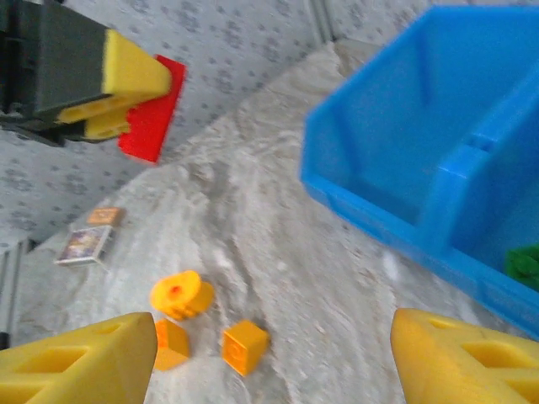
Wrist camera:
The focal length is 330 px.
Input: Would the green lego located at (523, 260) sit on the right once the photo is rotated through 180 degrees?
(1) yes
(2) no
Output: 2
Input: If you covered the half of the photo that doesn't show the part of the bright blue plastic three-compartment tray located at (422, 149), which half would stay visible, left or right?
(1) right
(2) left
Output: 1
